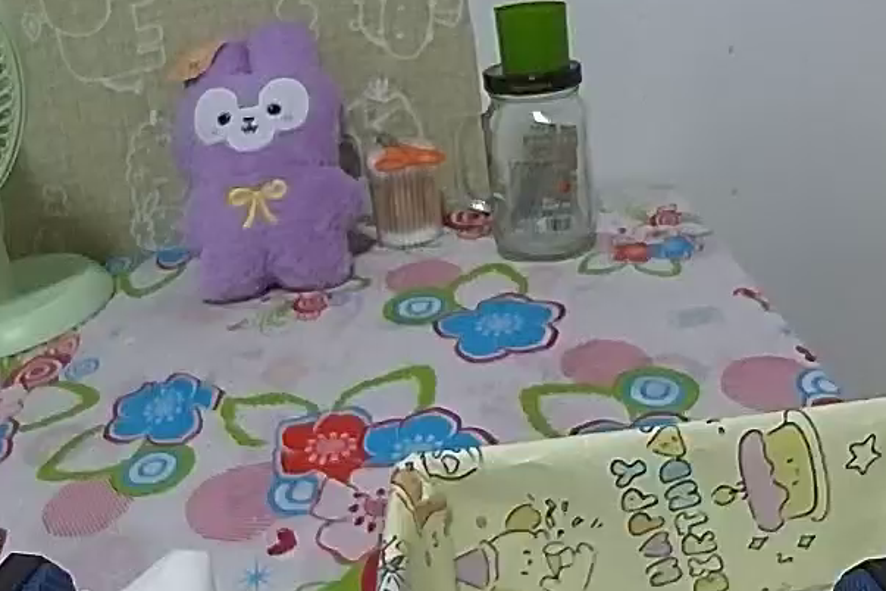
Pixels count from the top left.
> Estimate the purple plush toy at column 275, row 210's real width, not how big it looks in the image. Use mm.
Maybe 121 mm.
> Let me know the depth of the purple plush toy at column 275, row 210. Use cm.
Approximately 65.0 cm.
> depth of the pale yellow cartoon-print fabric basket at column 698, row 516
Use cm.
Estimated at 29.7 cm.
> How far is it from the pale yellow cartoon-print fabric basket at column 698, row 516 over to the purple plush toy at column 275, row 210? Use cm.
Around 43.6 cm, point to point.
